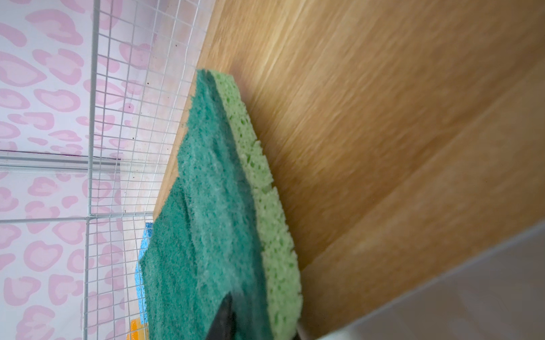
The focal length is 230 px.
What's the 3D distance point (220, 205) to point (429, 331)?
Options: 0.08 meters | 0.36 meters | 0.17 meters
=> 0.08 meters
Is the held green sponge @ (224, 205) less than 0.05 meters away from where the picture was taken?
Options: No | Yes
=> No
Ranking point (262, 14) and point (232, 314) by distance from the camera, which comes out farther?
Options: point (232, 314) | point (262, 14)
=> point (262, 14)
